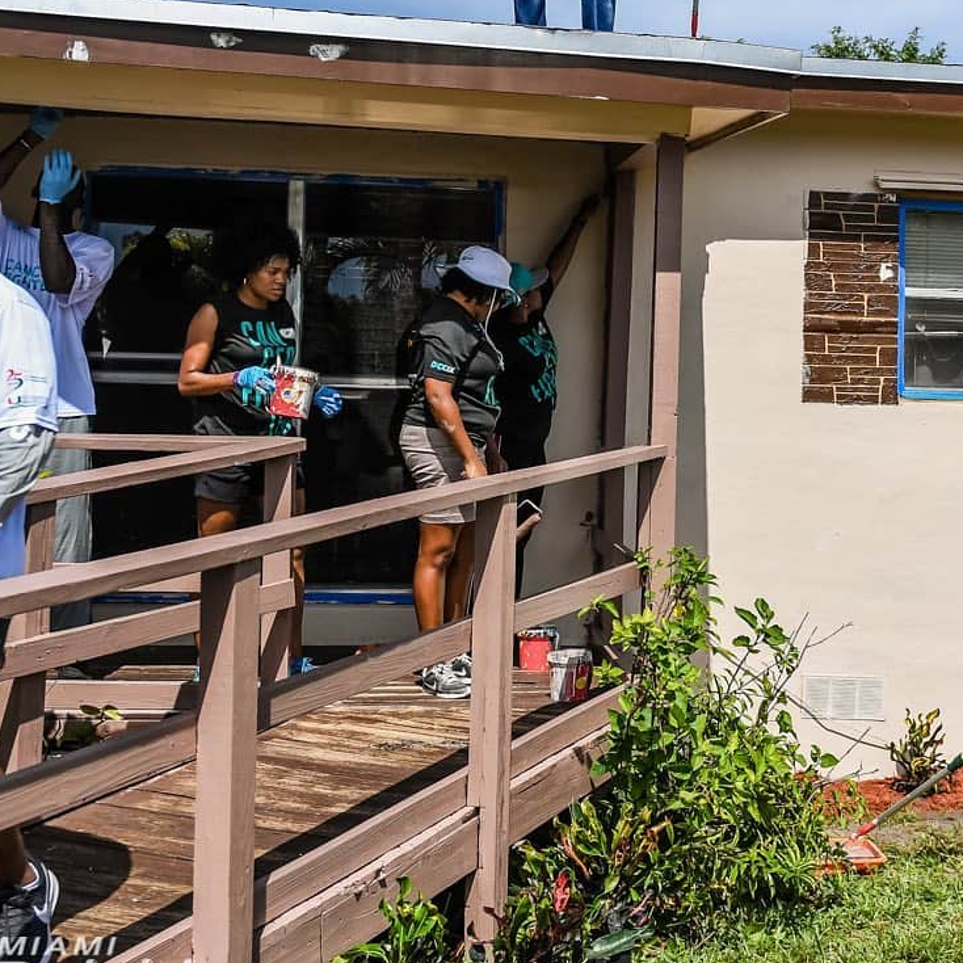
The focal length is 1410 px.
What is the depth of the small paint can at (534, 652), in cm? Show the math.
Opposite edges: (539, 626), (539, 672)
Physical size across the view ≈ 19.3 cm
Size in pixels = 672 - 626 = 46 px
Distance = focal length × physical size / size in pixels = 1410 × 19.3 / 46 = 591.6 cm
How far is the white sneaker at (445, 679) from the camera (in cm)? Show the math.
Opposite edges: (418, 681), (472, 681)
Physical size across the view ≈ 21.1 cm
Size in pixels = 472 - 418 = 54 px
Distance = focal length × physical size / size in pixels = 1410 × 21.1 / 54 = 550.9 cm
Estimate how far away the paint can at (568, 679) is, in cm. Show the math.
Opposite edges: (570, 647), (570, 703)
Physical size across the view ≈ 21.6 cm
Size in pixels = 703 - 647 = 56 px
Distance = focal length × physical size / size in pixels = 1410 × 21.6 / 56 = 543.9 cm
